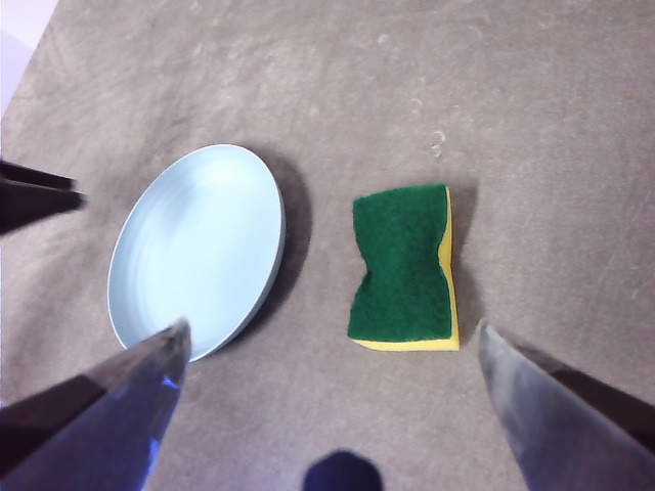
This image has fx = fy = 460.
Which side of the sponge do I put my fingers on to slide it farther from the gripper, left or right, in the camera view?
left

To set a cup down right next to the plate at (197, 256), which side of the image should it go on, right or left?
left

